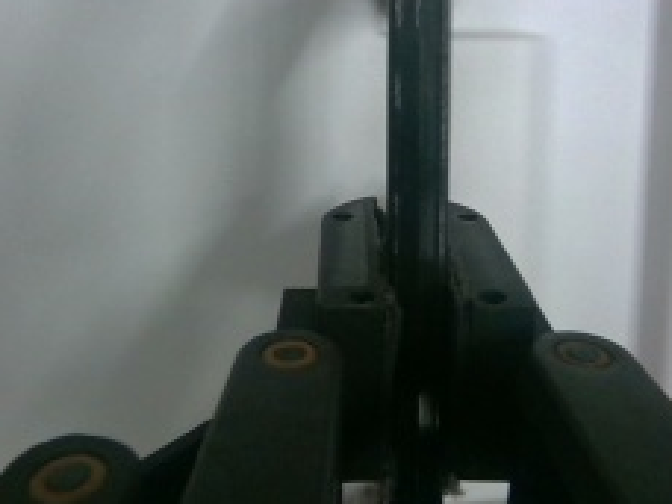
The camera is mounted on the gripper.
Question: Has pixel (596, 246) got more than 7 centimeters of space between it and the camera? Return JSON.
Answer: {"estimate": true}

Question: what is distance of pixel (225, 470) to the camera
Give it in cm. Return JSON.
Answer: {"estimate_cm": 6}

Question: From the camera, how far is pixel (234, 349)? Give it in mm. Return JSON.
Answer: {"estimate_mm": 148}

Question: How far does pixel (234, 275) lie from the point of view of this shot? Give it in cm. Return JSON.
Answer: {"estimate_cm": 14}

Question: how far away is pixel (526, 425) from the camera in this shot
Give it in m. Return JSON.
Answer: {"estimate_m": 0.07}

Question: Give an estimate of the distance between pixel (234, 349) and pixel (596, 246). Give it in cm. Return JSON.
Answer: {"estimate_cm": 9}

